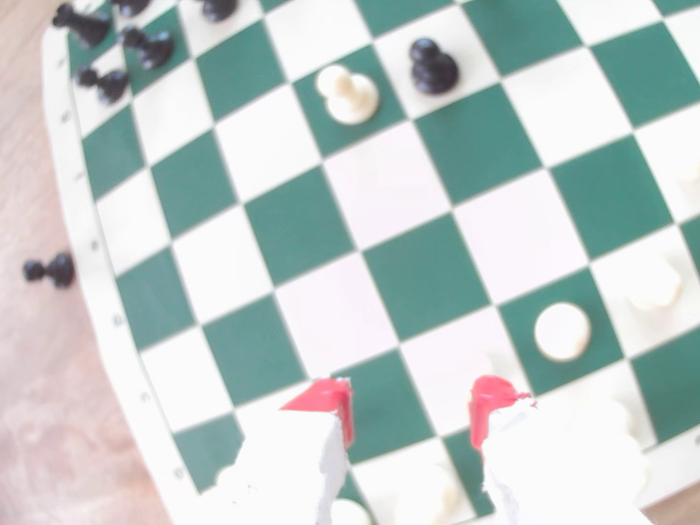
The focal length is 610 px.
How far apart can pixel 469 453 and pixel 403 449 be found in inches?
0.98

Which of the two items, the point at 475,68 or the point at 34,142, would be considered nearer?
the point at 475,68

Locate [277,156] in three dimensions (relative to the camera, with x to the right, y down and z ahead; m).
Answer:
(-0.029, -0.042, 0.234)

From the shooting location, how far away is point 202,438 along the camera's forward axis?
239mm

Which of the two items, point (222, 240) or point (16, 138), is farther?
point (16, 138)

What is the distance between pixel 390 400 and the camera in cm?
21.7

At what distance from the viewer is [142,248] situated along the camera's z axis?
0.250 metres

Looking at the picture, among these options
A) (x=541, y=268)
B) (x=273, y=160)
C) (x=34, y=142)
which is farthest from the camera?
(x=34, y=142)

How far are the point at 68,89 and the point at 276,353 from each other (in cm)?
18.4

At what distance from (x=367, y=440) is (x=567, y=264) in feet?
0.323

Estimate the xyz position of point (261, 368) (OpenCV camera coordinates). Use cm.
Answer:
(-3.5, 4.2, 23.2)

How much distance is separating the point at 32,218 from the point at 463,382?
0.235m

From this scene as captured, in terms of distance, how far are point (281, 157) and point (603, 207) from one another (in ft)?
0.407

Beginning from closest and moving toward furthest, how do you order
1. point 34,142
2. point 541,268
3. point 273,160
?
point 541,268, point 273,160, point 34,142

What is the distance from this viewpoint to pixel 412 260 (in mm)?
217

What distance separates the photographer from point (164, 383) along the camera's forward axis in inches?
9.64

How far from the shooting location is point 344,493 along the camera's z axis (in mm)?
220

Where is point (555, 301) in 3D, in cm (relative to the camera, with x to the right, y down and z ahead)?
(7.2, 1.4, 20.2)

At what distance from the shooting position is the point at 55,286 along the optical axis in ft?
0.855

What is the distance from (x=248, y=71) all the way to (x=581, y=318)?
0.166m

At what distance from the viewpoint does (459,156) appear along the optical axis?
0.214 m

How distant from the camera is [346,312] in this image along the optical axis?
0.223 m
